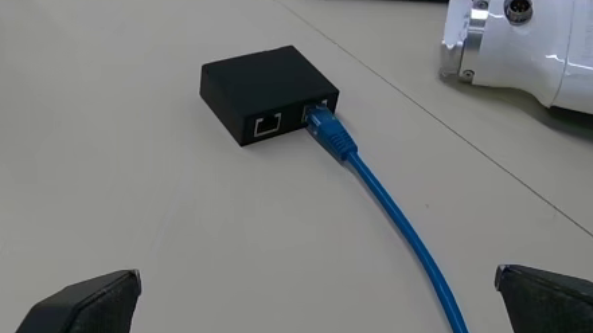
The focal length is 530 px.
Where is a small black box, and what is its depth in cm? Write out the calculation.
Pixel: (260, 93)
Edge pixels: (212, 108), (322, 74)
Size in the image = sqrt((322 - 212)^2 + (108 - 74)^2) = 115 px
Physical size: about 6.0 cm
Distance from the camera = focal length * physical size / size in the image = 530 * 6.0 / 115 = 27.7 cm
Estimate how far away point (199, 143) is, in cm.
25.1
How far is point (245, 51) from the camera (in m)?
0.306
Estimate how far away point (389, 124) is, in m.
0.281
